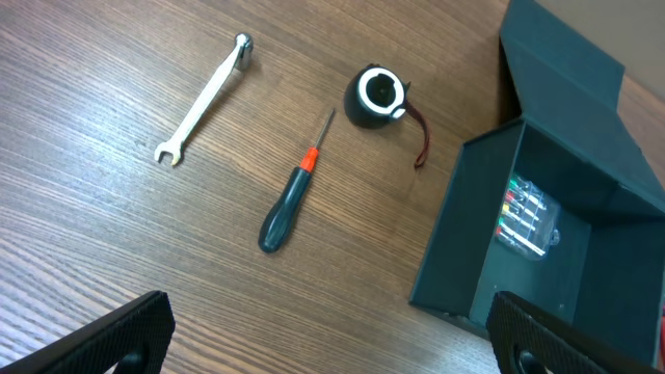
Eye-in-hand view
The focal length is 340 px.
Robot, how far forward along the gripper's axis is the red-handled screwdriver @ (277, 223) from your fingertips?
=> 167 millimetres
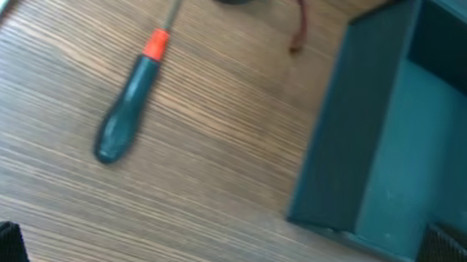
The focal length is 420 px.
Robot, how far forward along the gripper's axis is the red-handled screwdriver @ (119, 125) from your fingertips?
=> 165 millimetres
